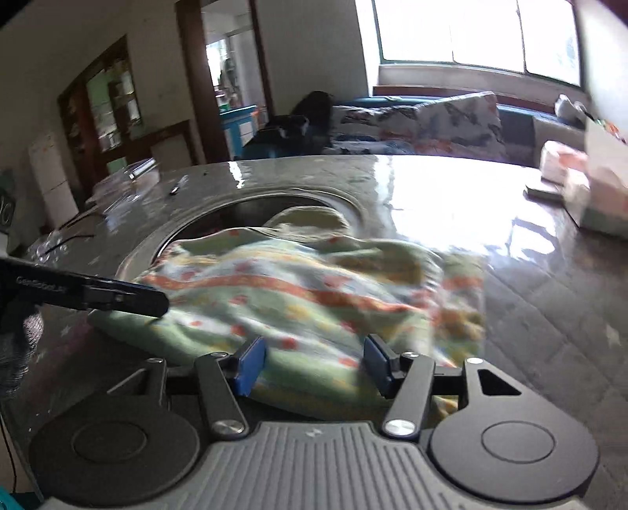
Along the camera's viewing axis, the spot at (350, 301) is 0.190 m out.
The difference in camera distance, the spot at (317, 77) minus the spot at (298, 182), is 1.363 m.
Between the spot at (527, 79) and the spot at (123, 190), the object deeper in the scene is the spot at (527, 79).
The range from the camera to the spot at (295, 257) is 0.239 m.
